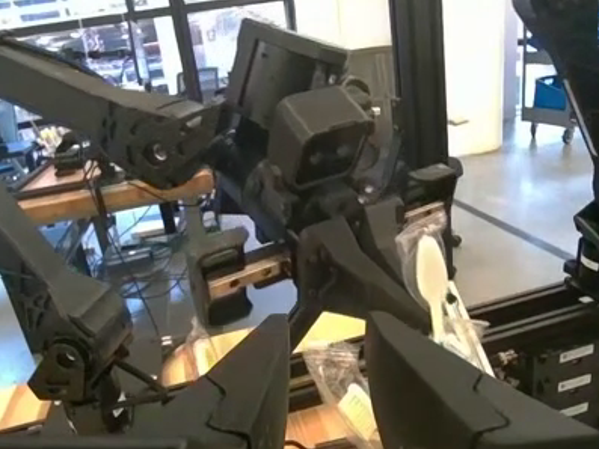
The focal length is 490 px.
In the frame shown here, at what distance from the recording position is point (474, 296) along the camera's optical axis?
229.6 cm

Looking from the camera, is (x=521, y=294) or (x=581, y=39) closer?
(x=581, y=39)

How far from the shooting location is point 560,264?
2468 millimetres

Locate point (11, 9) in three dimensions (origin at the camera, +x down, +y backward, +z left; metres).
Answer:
(-1.687, -3.792, 2.264)

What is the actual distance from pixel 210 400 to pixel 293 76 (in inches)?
11.08

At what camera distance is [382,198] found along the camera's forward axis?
300 mm

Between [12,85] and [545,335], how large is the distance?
0.578 meters

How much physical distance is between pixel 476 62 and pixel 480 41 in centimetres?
16.6

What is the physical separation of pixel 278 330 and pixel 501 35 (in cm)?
462.8

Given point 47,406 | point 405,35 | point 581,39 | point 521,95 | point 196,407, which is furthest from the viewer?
point 521,95

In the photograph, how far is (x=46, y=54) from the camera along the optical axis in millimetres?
380

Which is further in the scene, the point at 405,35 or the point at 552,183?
the point at 552,183

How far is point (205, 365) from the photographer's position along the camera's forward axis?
0.602m

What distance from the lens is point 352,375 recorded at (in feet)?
0.787

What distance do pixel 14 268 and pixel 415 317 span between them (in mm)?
351

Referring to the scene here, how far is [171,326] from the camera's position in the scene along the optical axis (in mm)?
2159

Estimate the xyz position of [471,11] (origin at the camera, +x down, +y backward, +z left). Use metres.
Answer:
(-1.731, -4.036, -1.394)

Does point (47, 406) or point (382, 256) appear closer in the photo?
point (382, 256)

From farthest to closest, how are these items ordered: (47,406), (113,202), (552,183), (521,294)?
(552,183) → (113,202) → (521,294) → (47,406)

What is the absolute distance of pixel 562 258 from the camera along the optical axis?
8.326 feet

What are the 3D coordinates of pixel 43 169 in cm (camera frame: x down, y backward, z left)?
(-24.3, -213.5, 113.9)

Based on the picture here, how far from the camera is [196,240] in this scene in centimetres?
26.1

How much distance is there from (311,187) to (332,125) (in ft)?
0.141
